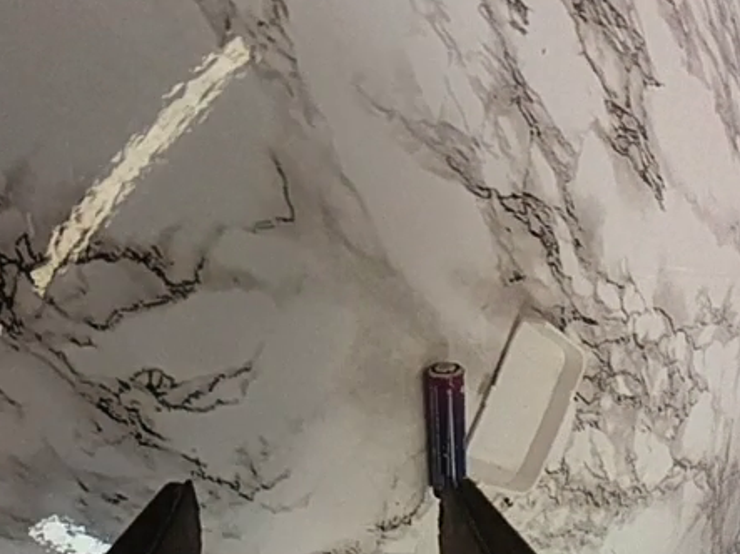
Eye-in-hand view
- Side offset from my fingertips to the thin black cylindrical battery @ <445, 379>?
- 3.5 cm to the right
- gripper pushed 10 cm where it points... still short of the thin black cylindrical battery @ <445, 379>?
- no
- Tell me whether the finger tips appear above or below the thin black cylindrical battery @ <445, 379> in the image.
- below
